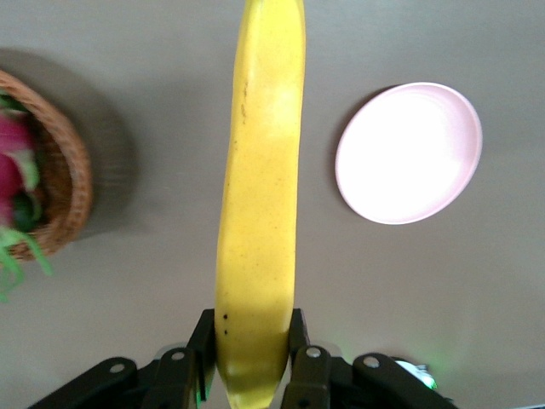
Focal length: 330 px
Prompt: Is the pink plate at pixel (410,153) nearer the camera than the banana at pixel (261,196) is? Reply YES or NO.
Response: NO

